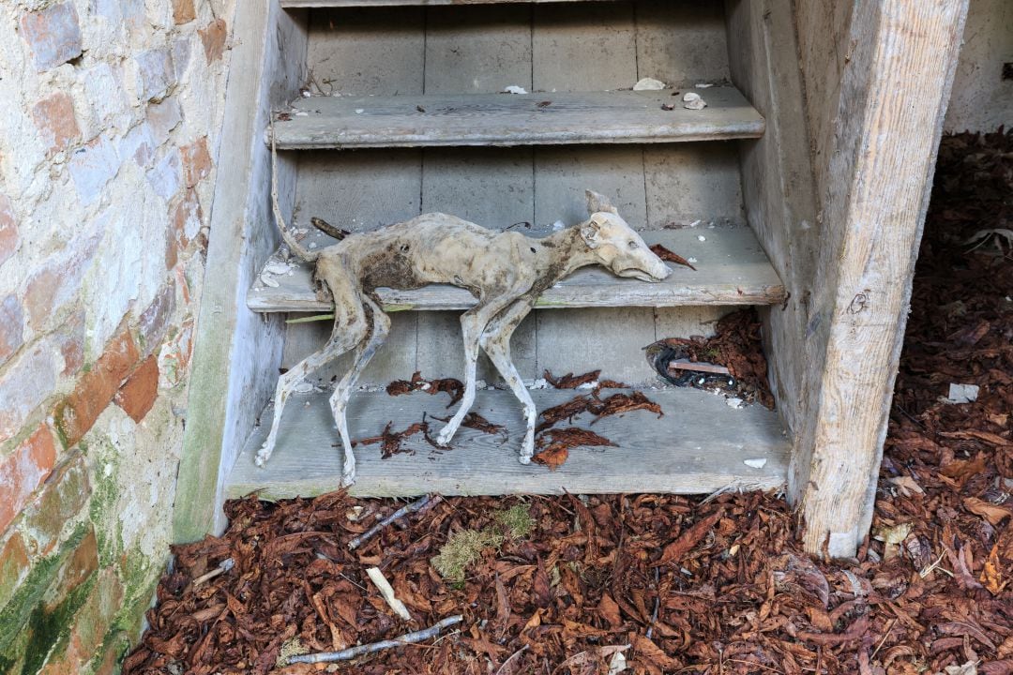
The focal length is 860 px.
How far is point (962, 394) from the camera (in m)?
2.36
